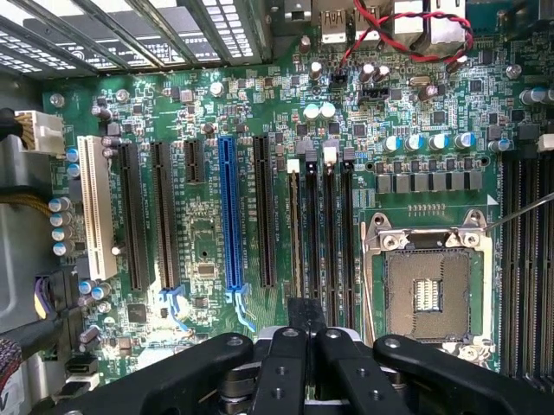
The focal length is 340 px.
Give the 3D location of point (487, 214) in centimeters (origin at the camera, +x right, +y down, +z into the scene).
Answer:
(12.5, 0.2, 20.0)

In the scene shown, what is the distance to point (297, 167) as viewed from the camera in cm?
19.5

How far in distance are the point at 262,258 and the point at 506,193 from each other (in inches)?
5.83

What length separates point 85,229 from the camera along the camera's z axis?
21.3cm

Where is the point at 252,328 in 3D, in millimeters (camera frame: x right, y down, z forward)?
(-15, 73, 211)

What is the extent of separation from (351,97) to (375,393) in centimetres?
16.3

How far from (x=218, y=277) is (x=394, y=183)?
120 millimetres

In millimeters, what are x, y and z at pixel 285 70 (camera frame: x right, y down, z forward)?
(5, -82, 198)

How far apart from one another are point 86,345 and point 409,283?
0.672 feet

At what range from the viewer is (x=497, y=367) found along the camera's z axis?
0.681 ft

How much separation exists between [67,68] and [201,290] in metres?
0.151

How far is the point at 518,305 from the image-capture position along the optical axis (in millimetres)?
203

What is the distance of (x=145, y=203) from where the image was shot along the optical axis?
8.24 inches

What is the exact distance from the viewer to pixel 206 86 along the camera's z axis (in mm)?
201

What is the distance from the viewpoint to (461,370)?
89 millimetres

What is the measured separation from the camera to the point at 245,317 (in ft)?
0.687

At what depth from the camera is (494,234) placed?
200mm

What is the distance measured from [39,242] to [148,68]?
0.125 meters
